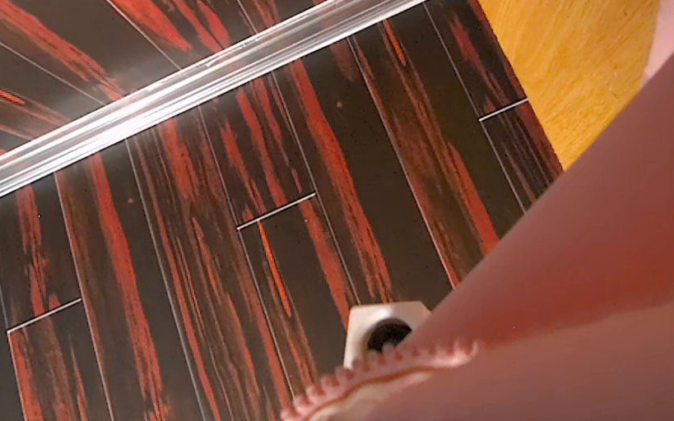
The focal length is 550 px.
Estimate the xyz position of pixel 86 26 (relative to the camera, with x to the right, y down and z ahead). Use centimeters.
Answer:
(-26.2, -18.1, 55.9)

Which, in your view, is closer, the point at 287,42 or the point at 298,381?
the point at 298,381

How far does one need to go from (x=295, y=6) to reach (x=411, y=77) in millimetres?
173

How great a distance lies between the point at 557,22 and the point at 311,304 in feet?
1.32

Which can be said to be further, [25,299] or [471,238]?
[25,299]

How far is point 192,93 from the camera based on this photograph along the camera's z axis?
0.74m

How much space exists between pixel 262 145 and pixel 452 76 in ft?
0.86

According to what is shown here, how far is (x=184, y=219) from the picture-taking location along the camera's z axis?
28.66 inches

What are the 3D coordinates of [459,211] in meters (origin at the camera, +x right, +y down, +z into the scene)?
(0.150, 0.000, 0.686)

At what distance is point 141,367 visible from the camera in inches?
27.62

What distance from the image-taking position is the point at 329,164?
0.72 meters

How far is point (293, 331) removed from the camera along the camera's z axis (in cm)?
68.5

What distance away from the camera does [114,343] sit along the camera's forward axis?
712mm

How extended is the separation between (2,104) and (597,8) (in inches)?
24.59

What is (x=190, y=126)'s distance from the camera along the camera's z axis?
750 millimetres

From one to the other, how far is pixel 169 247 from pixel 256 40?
0.28 m

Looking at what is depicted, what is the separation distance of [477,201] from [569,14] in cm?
27.1

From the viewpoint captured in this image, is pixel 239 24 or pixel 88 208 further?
pixel 88 208

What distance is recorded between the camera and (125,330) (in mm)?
713

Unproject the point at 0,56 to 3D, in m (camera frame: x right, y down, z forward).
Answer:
(-0.348, -0.150, 0.548)

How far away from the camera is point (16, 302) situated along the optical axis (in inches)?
29.10
